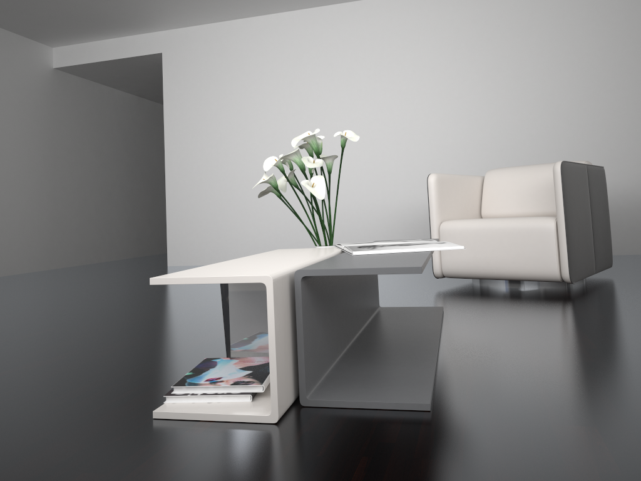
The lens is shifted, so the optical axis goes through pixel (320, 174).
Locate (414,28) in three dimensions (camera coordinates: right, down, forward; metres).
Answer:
(0.88, -1.37, 5.17)

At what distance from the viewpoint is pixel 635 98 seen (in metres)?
4.62

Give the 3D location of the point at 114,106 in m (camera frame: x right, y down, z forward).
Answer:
(-2.73, -0.89, 7.30)

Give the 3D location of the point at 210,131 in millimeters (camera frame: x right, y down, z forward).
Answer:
(-1132, -438, 5681)

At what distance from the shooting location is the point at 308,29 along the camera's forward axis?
546 centimetres

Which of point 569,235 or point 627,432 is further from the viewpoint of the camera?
point 569,235

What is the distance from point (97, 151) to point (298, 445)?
653 cm

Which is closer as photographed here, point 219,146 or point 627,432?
point 627,432

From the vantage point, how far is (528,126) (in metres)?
4.84

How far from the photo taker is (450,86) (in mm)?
5045

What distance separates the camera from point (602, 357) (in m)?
1.56

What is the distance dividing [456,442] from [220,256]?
471 centimetres

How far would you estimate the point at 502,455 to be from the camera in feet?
3.21

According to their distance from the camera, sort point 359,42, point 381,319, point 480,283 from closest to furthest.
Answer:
point 381,319, point 480,283, point 359,42

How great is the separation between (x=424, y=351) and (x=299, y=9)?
14.5ft

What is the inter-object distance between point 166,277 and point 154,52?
201 inches

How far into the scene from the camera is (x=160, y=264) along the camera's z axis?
6.01 metres

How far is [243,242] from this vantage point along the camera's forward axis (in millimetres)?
5504

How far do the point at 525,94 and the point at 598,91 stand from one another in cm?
59

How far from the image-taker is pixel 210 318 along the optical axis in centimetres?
251

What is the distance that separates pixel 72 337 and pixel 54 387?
73 cm

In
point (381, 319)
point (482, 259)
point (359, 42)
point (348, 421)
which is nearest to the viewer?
point (348, 421)

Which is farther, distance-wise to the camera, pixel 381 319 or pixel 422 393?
pixel 381 319
